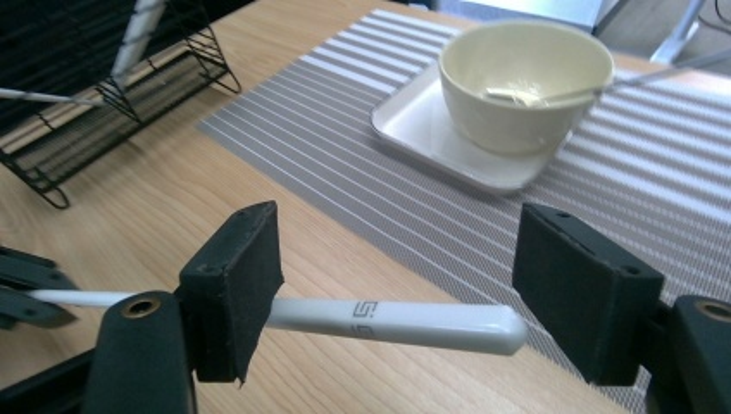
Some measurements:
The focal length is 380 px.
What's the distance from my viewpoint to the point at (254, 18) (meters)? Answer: about 0.542 meters
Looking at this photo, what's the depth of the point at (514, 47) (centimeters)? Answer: about 31.9 centimeters
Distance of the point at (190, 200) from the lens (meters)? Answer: about 0.316 meters
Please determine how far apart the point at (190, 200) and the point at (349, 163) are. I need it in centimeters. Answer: about 13.8 centimeters
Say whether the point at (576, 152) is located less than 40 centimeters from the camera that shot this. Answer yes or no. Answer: yes
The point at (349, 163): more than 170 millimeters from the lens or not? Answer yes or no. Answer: yes
